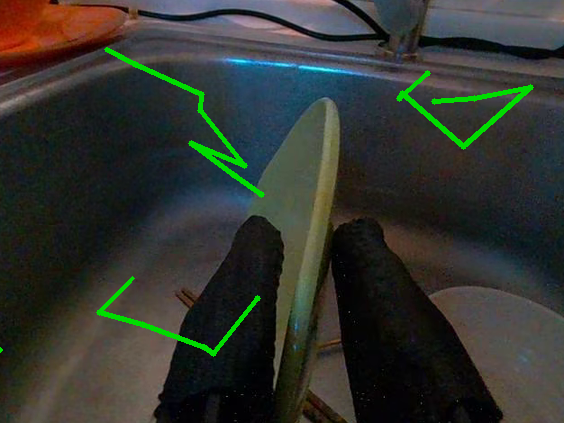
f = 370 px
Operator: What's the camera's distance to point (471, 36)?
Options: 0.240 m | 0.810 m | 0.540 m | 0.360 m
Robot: 0.360 m
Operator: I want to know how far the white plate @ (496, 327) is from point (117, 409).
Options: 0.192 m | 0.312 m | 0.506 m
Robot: 0.312 m
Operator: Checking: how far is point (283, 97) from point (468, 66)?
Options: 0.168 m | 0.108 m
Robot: 0.168 m
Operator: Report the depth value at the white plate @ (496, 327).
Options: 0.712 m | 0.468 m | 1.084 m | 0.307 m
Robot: 0.307 m
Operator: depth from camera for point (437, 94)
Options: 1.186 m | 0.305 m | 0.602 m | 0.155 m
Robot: 0.305 m
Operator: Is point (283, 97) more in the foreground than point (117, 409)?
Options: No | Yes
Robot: No
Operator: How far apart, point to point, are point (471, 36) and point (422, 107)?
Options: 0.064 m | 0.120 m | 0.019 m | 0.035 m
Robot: 0.120 m
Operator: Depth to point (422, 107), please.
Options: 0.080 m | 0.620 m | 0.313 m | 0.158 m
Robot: 0.313 m
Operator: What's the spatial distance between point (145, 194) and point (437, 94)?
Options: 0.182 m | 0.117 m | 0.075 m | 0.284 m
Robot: 0.284 m
